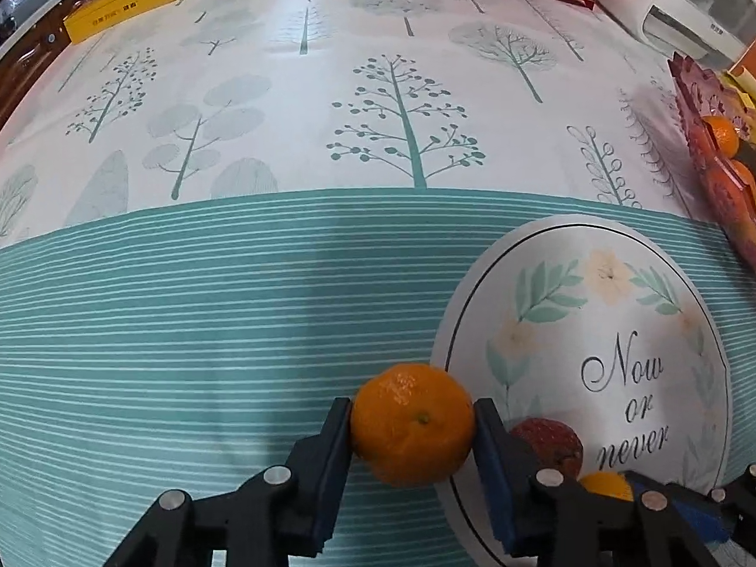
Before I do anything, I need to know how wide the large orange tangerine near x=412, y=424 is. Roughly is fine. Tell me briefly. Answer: The width of the large orange tangerine near x=412, y=424 is 4 cm.
